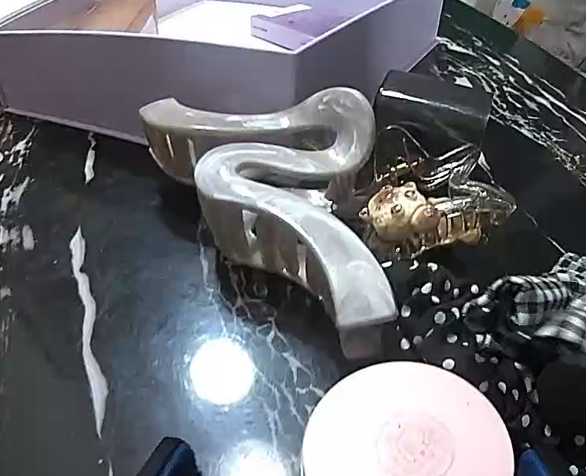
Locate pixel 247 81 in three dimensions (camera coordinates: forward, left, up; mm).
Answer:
(177, 18, 60)

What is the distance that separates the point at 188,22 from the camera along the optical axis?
358 millimetres

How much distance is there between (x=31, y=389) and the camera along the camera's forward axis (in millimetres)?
132

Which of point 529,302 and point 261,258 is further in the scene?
point 261,258

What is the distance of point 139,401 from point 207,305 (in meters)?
0.039

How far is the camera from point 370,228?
0.486 ft

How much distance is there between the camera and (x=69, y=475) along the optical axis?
0.370 feet

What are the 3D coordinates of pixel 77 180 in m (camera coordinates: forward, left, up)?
(0.211, 0.101, 0.030)

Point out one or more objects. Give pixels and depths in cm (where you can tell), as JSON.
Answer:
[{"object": "round pink compact", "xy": [408, 463], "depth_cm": 9.4}, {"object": "open lilac box", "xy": [214, 35]}, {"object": "polka-dot scrunchie", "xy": [465, 334], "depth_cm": 12.1}, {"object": "small gold clip", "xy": [418, 216], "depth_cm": 14.2}]

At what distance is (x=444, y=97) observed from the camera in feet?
0.562

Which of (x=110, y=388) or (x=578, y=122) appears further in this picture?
(x=578, y=122)

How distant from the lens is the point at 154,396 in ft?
0.432

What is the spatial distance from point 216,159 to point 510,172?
142 mm

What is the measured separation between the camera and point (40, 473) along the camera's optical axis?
113mm

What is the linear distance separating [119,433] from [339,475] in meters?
0.067

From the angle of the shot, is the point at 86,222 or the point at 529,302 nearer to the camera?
the point at 529,302

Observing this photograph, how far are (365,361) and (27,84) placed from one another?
24.7cm

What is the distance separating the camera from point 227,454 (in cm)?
11.9
